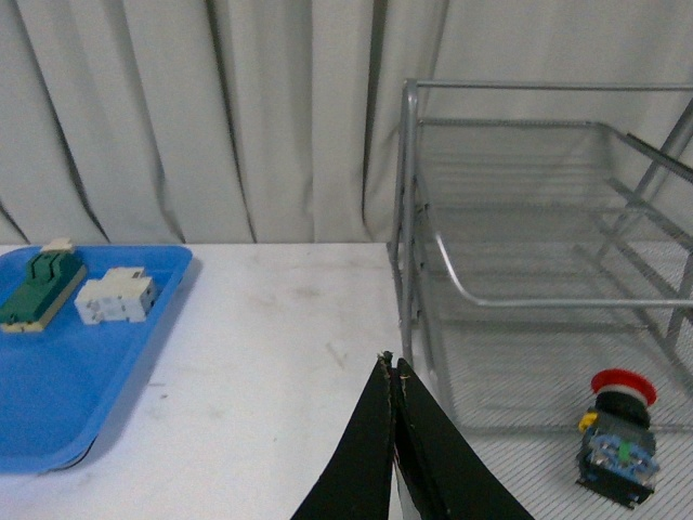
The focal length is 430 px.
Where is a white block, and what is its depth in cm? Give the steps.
Pixel: (114, 298)
Edge pixels: (77, 297), (154, 293)
Span in pixels = √((154 - 77)² + (297 - 293)²) = 77 px
True span ≈ 8.4 cm
Distance = focal length × true span / span in pixels = 430 × 8.4 / 77 = 46.9 cm
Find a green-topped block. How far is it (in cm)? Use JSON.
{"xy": [42, 286], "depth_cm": 51.5}
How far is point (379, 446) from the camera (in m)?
0.07
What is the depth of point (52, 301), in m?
0.51
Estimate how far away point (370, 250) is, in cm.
64.7
